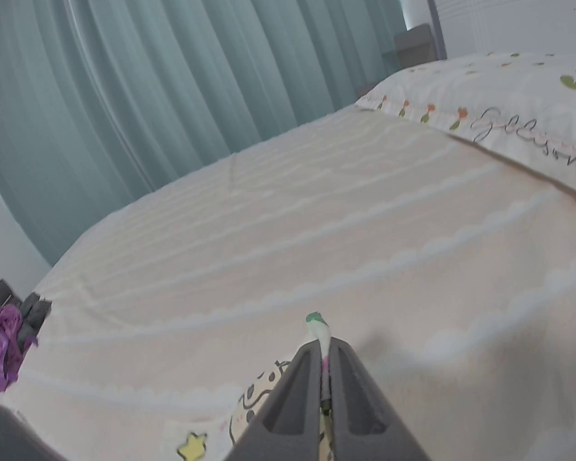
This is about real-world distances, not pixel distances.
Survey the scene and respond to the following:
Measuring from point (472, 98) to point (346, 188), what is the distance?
0.23 metres

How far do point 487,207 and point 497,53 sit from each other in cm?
58.5

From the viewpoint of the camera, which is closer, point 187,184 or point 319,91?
point 187,184

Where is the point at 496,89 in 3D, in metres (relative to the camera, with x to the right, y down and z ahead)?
(0.254, -0.175, 0.194)

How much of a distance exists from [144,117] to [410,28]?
1.46 meters

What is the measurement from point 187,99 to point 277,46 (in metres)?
0.53

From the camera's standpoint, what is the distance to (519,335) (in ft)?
0.28

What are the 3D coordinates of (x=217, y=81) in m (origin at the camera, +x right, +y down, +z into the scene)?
(-0.370, -0.736, 1.043)

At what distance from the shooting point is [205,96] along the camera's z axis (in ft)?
3.56

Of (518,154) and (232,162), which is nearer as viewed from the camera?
(518,154)

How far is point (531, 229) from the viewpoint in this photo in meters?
0.13

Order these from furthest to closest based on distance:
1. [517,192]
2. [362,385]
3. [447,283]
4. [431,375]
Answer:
1. [517,192]
2. [447,283]
3. [431,375]
4. [362,385]

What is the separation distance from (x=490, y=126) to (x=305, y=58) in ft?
3.50

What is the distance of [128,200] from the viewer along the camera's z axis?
1404 millimetres

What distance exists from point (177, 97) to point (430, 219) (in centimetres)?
133.1

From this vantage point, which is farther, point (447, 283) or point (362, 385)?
point (447, 283)

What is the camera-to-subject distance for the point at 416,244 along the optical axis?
0.579ft

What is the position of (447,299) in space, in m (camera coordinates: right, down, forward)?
(0.102, 0.046, 0.129)

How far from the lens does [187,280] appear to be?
0.28 m

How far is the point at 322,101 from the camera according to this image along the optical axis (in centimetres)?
110.0

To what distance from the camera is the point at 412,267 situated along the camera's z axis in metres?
0.16

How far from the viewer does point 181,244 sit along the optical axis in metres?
0.38

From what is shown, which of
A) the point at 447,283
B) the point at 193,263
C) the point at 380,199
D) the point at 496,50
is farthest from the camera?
the point at 496,50
